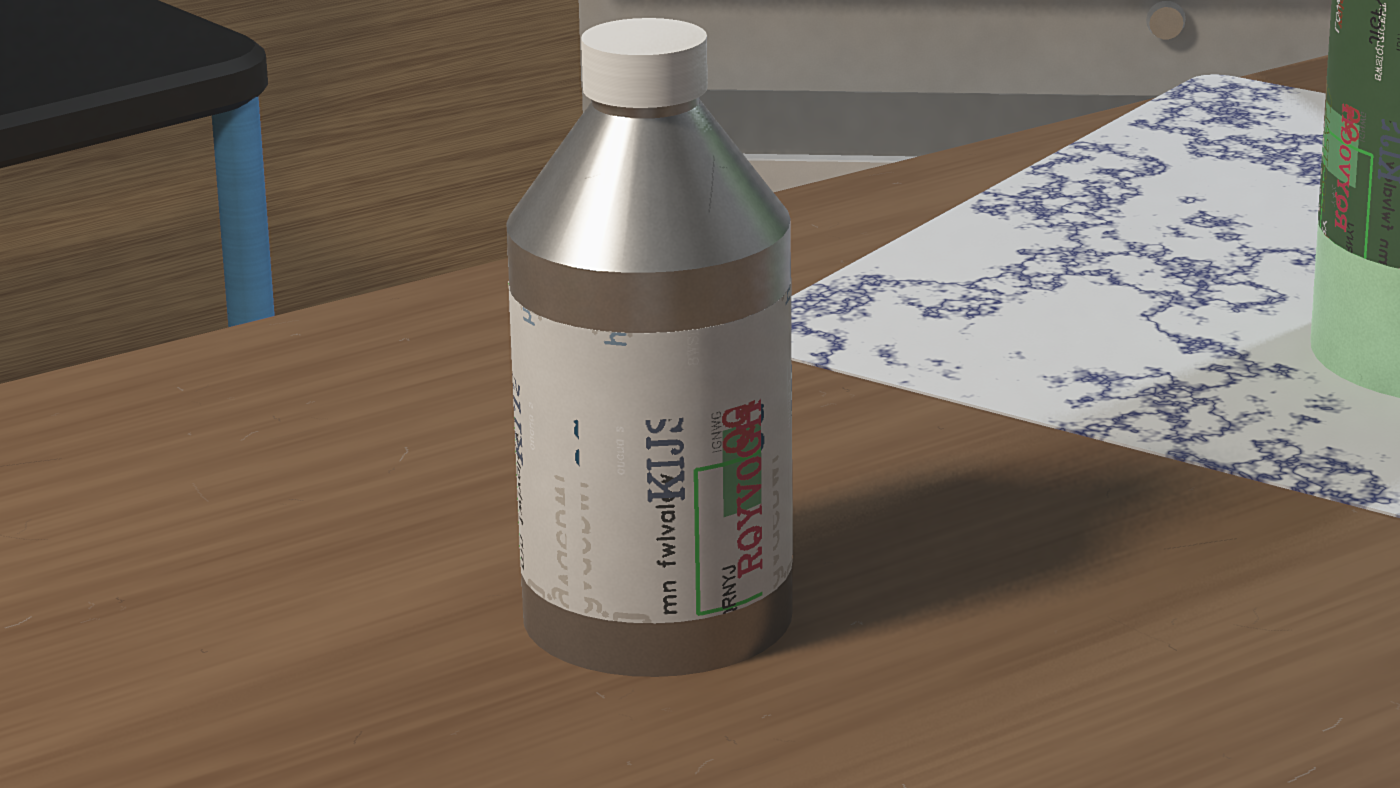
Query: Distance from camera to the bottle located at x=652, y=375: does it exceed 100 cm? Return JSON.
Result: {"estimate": false}
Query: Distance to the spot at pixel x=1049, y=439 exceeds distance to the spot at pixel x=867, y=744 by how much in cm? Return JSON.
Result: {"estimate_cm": 16.1}
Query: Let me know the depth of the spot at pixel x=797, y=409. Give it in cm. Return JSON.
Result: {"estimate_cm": 95.5}
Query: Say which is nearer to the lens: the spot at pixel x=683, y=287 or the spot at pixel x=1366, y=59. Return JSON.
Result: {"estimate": "spot at pixel x=683, y=287"}
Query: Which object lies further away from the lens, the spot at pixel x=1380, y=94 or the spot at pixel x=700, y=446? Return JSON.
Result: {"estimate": "spot at pixel x=1380, y=94"}
